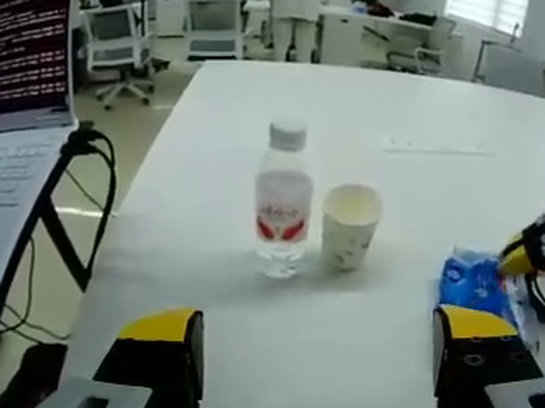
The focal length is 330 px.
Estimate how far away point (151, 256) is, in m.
0.353
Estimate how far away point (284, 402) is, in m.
0.234
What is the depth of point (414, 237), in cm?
43.7
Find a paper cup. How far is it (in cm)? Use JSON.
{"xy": [352, 226], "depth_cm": 32.8}
